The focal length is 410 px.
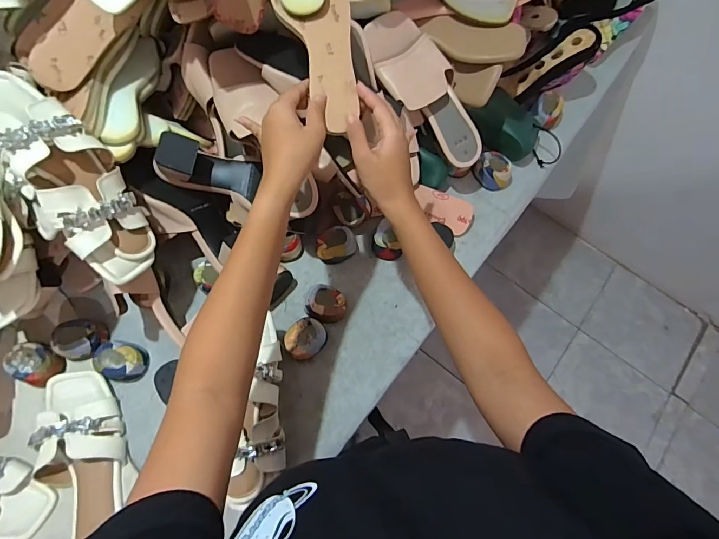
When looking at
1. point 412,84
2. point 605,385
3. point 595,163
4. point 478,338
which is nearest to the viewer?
point 478,338

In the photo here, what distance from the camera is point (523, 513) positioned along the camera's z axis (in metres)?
0.279

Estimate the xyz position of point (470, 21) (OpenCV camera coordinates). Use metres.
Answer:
(0.155, -0.347, 0.567)

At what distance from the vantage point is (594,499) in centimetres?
26.0

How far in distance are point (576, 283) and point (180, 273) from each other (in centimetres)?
131.2

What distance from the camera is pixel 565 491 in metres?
0.273

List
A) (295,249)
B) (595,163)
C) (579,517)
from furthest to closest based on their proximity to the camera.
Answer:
(595,163) > (295,249) > (579,517)

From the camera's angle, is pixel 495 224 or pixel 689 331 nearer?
pixel 495 224

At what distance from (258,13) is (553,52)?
1.644ft

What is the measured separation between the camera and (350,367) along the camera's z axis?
22.89 inches

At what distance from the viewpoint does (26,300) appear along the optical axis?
499mm

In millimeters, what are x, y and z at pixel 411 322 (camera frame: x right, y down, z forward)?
(77, 79, 607)

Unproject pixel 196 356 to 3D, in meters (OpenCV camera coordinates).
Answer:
(-0.133, 0.071, 0.331)

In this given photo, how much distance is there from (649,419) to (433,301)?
1268 millimetres

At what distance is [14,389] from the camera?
21.58 inches

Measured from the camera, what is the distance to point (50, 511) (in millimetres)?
499

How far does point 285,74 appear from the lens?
50.8 cm

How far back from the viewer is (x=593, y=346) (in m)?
1.367

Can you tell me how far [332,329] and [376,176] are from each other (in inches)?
10.76

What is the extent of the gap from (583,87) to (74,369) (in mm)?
981

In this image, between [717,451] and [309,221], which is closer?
[309,221]

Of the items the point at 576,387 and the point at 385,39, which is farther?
the point at 576,387

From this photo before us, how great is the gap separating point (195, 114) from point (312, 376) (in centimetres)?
44.8
